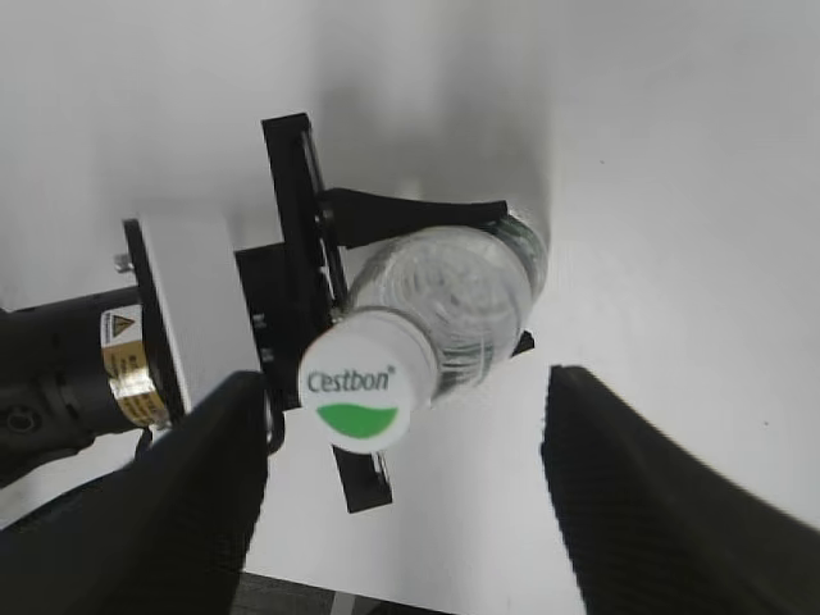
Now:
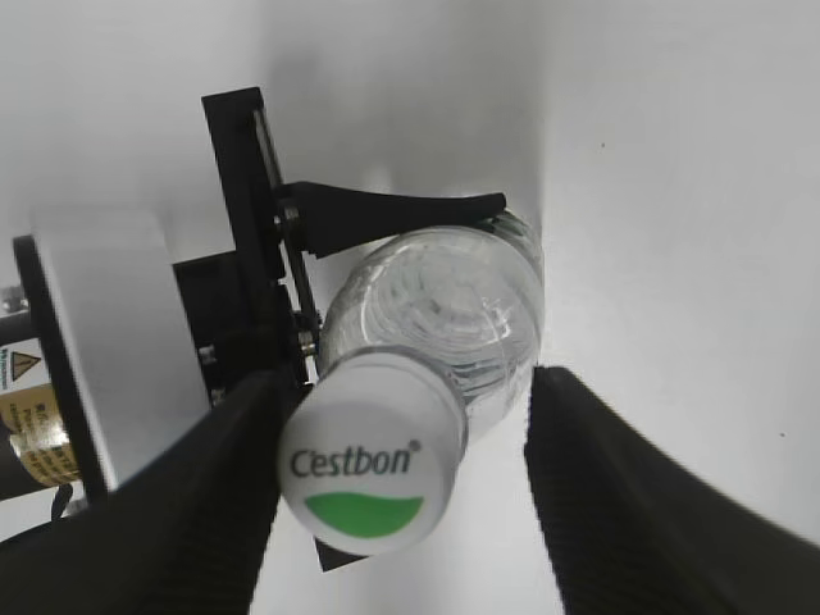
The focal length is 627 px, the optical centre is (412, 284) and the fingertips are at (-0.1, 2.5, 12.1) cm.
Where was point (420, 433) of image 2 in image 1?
[395, 361]
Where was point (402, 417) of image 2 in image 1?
[383, 350]
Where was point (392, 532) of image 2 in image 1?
[377, 433]
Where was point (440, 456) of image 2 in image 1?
[410, 380]
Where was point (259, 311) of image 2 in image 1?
[301, 291]
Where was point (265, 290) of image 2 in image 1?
[307, 274]
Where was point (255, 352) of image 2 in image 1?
[295, 323]
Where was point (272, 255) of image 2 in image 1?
[312, 247]
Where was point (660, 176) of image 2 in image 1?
[654, 187]
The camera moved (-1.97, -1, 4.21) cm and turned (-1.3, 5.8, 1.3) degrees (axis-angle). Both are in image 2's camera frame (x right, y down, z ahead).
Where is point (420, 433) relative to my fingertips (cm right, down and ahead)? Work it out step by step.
Same point in image 1: (395, 361)
Lens distortion: small
Without the rotation = (395, 361) rotated by (1.3, -5.8, -1.3) degrees = (333, 348)
Shift in x = 333 - 420 = -87 px
Pixels from centre = 333 - 412 = -79 px
Depth = (focal length * move right - pixels from centre * move ahead) / shift = (627 * (-1.97) - (-79) * 4.21) / (-87) = (-1235.19 - (-332.59)) / (-87) = -902.6 / (-87) = 10.4 cm
Right of the camera = (x - centre x) * depth / focal length = (420 - 412) * 10.4 / 627 = 0.1 cm
Down from the camera = (y - centre y) * depth / focal length = (433 - 284) * 10.4 / 627 = 2.5 cm
Offset = (right, down, depth) - fingertips = (0.1, 2.5, 10.4) - (-0.1, 2.5, 12.1) = (0.2, 0.0, -1.7) cm
Between the fingers? yes
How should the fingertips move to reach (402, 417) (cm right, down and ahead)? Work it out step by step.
Same point in image 1: (383, 350)
Lens distortion: small
Without the rotation = (383, 350) rotated by (1.3, -5.8, -1.3) degrees = (320, 338)
Shift in x = 320 - 402 = -82 px
Pixels from centre = 320 - 412 = -92 px
Depth = (focal length * move right - pixels from centre * move ahead) / shift = (627 * (-1.97) - (-92) * 4.21) / (-82) = (-1235.19 - (-387.32)) / (-82) = -847.87 / (-82) = 10.3 cm
Right of the camera = (x - centre x) * depth / focal length = (402 - 412) * 10.3 / 627 = -0.2 cm
Down from the camera = (y - centre y) * depth / focal length = (417 - 284) * 10.3 / 627 = 2.2 cm
Offset = (right, down, depth) - fingertips = (-0.2, 2.2, 10.3) - (-0.1, 2.5, 12.1) = (-0.1, -0.3, -1.8) cm
Between the fingers? maybe
